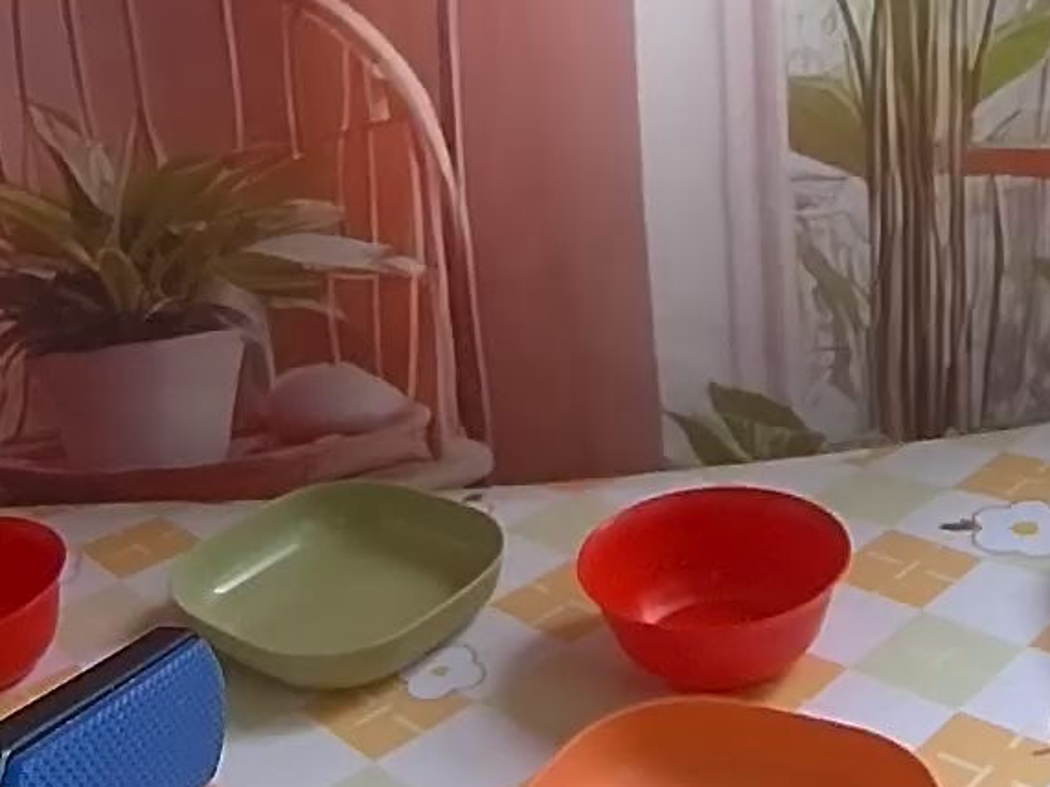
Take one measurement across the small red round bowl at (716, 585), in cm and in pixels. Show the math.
True size ≈ 11.1 cm
Opposite edges: (582, 589), (833, 589)
Size in pixels = 833 - 582 = 251 px
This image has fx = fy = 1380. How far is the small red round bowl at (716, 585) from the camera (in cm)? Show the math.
Depth = focal length · true size / size in pixels = 1380 · 11.1 / 251 = 61.0 cm
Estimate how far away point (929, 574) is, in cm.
65.0
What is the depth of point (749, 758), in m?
0.508
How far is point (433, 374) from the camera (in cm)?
87.9
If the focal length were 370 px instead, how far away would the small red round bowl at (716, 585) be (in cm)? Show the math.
Depth = focal length · true size / size in pixels = 370 · 11.1 / 251 = 16.4 cm
